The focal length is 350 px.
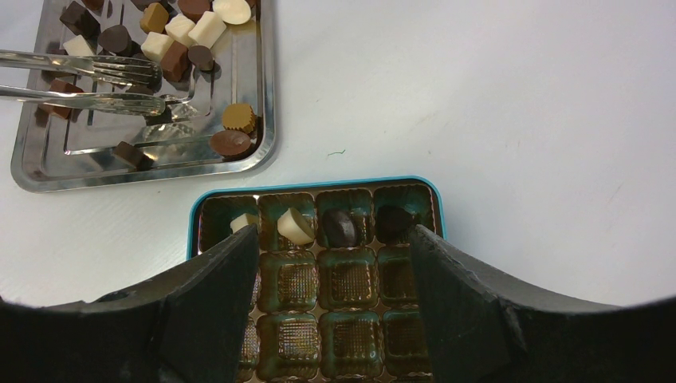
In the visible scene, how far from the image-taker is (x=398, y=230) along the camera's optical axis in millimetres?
264

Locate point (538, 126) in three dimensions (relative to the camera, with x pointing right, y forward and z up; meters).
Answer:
(0.184, 0.312, 0.060)

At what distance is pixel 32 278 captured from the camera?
308 millimetres

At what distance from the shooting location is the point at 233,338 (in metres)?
0.112

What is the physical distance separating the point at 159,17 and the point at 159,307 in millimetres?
390

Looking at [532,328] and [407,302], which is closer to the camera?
[532,328]

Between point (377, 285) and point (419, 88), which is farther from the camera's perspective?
point (419, 88)

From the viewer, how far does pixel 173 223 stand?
12.28 inches

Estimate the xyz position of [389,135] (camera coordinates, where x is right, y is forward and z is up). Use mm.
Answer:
(49, 320, 53)

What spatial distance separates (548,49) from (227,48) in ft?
1.057

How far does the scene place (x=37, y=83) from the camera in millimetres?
356

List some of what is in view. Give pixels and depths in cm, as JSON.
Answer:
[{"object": "teal box", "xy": [319, 186], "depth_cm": 25.2}]

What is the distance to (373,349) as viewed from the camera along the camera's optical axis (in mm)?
263

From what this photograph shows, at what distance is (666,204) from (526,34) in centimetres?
19.5

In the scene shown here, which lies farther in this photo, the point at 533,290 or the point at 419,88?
the point at 419,88

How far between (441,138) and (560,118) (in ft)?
0.363

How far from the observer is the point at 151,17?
0.354 meters

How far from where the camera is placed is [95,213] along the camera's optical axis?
320 mm
